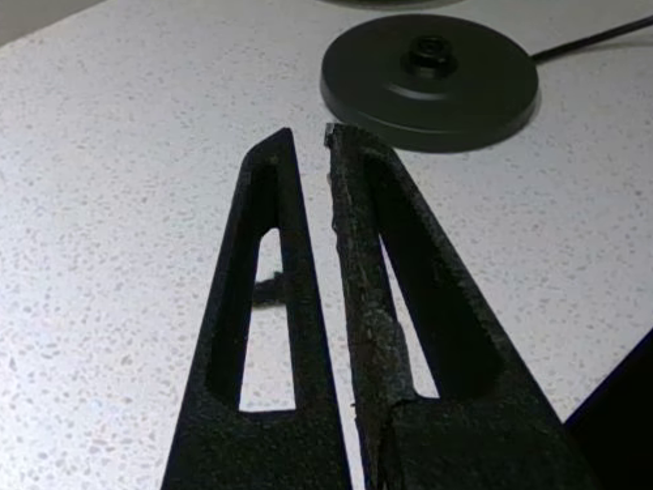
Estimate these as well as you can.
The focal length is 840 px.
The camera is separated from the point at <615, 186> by 49.4 centimeters.
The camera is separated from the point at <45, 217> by 46.2 centimeters.
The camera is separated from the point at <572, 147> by 51.9 centimeters.
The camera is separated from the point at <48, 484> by 35.2 centimeters.
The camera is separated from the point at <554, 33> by 60.6 centimeters.
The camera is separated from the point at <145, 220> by 46.1 centimeters.
